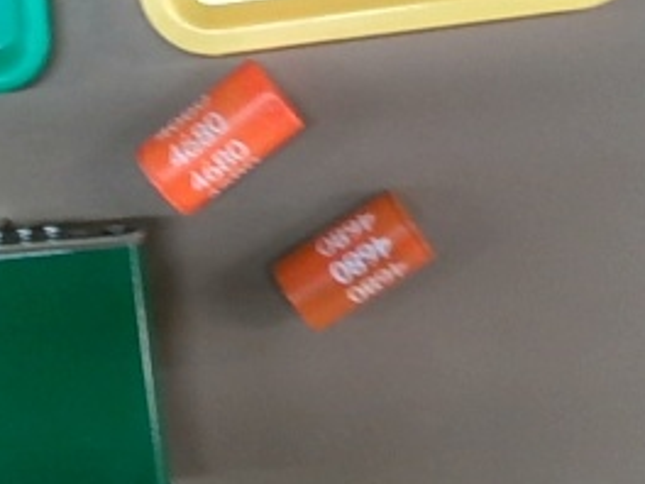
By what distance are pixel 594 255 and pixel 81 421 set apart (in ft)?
1.015

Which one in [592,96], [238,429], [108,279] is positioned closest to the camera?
[108,279]

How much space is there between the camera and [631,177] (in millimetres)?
555

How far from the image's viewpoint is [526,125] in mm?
542

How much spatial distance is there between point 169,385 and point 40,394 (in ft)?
0.312

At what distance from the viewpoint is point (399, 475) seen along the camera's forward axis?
601 mm

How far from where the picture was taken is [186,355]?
0.568 meters

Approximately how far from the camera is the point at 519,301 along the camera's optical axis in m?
0.573

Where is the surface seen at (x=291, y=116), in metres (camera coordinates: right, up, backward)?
(-0.017, 0.067, -0.499)

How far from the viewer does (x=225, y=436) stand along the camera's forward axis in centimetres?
58.4

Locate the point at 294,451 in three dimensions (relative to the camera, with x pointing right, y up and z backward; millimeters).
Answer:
(-18, -130, -591)

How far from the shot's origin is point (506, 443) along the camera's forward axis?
1.968 ft

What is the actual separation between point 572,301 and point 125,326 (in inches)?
10.48

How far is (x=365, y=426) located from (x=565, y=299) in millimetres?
144

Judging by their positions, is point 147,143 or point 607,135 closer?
point 147,143

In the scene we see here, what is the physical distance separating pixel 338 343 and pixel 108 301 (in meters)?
0.151

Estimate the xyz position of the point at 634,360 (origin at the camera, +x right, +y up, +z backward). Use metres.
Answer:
(0.190, -0.072, -0.590)

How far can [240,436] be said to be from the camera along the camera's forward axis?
23.04 inches

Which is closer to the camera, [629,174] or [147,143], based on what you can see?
[147,143]

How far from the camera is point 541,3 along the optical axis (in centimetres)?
50.3

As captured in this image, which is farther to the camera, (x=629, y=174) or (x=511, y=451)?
(x=511, y=451)

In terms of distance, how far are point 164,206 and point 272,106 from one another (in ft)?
0.307

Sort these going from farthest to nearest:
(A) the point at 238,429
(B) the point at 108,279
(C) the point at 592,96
1. (A) the point at 238,429
2. (C) the point at 592,96
3. (B) the point at 108,279
